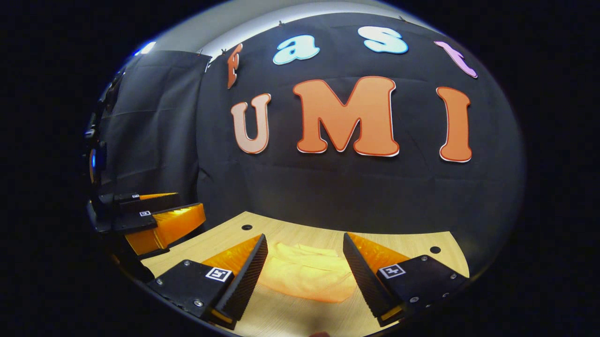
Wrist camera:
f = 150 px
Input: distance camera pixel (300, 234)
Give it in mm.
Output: About 590 millimeters.
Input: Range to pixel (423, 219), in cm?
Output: About 42.1 centimeters.
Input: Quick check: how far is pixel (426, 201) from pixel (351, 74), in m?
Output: About 0.568 meters.
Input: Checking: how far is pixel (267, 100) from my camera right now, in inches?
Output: About 21.3 inches.
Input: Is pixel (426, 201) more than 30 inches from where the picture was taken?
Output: No.
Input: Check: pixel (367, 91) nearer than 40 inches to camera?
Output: Yes.
